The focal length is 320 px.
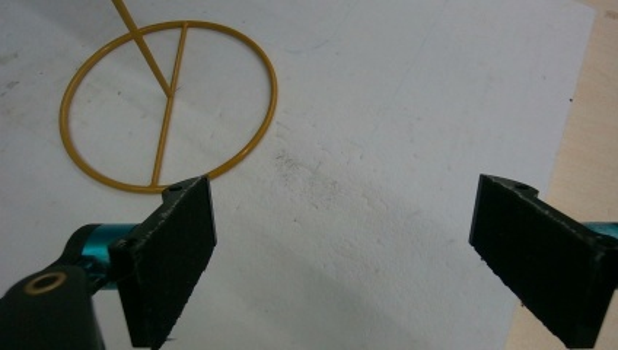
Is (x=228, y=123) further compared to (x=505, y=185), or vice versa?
(x=228, y=123)

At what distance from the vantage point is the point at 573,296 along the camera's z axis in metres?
0.067

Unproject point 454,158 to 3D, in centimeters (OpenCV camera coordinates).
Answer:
(10.1, -1.2, 21.8)

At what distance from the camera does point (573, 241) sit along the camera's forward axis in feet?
0.218

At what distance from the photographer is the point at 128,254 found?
6.2cm

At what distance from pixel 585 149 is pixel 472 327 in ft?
0.546

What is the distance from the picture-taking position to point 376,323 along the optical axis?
6.86 inches

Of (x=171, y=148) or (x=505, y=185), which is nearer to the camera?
(x=505, y=185)

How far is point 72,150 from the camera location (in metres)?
0.210

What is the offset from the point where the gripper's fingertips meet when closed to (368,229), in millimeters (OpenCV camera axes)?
(28, 25, 84)

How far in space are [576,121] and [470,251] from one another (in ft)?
0.495

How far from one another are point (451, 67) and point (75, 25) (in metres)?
0.310

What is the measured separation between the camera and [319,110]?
9.16 inches

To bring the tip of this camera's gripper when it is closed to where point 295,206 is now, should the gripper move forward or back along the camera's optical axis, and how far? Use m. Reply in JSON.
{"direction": "forward", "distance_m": 0.089}

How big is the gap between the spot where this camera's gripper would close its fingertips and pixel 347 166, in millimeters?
104

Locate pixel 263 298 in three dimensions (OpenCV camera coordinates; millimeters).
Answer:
(-25, 69, 178)

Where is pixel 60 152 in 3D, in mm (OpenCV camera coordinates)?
(-168, -16, 213)

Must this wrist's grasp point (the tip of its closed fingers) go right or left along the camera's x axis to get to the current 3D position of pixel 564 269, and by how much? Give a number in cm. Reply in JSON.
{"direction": "right", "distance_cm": 4.7}

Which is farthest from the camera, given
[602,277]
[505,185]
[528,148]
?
[528,148]

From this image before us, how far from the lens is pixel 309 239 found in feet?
0.632

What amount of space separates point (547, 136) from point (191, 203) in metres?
0.250

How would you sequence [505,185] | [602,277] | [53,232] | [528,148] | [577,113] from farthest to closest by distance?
[577,113] > [528,148] > [53,232] > [505,185] > [602,277]

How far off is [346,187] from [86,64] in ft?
0.707

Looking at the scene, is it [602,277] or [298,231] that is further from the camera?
[298,231]

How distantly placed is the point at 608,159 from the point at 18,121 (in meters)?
0.427

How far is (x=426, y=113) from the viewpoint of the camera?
0.233 m

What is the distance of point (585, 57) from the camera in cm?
27.1
